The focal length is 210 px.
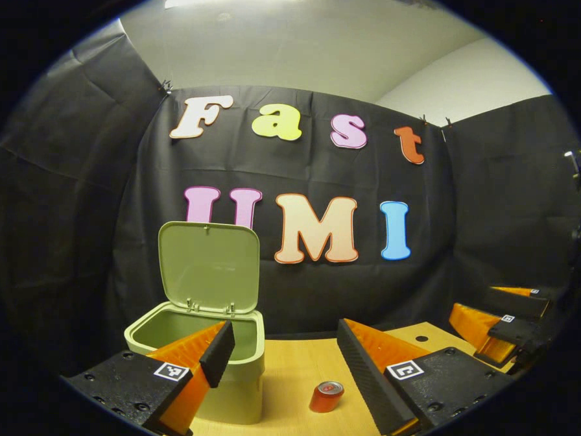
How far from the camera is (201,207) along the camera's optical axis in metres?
0.718

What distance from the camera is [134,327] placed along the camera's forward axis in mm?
183

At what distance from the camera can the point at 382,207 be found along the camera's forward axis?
0.789 m

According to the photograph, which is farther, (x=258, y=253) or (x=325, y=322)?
(x=325, y=322)

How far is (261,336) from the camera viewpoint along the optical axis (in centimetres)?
25.1

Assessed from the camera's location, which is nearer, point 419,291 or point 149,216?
point 149,216

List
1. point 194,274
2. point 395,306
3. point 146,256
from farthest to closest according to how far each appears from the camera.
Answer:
point 395,306
point 146,256
point 194,274

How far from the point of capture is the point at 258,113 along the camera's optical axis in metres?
0.820

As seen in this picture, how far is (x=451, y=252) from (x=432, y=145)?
0.653 metres

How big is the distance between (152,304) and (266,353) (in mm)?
540

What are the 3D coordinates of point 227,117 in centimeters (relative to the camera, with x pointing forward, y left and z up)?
(79.6, 28.5, 52.3)

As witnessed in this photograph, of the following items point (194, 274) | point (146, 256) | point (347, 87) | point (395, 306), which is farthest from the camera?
point (347, 87)

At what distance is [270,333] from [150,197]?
80.2 cm

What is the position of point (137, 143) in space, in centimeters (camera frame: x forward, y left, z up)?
(67.8, 69.1, 39.1)

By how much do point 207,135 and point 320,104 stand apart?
568mm

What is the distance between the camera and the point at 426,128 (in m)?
0.887

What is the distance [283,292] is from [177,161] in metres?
0.734

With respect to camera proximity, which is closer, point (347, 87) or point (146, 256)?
point (146, 256)

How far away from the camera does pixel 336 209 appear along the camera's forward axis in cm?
78.4

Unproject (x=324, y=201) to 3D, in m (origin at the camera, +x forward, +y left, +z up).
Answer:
(0.788, -0.133, 0.073)

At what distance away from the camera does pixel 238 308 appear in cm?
33.7

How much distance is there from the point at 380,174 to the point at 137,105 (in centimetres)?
116.9

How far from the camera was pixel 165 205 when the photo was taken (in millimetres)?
709
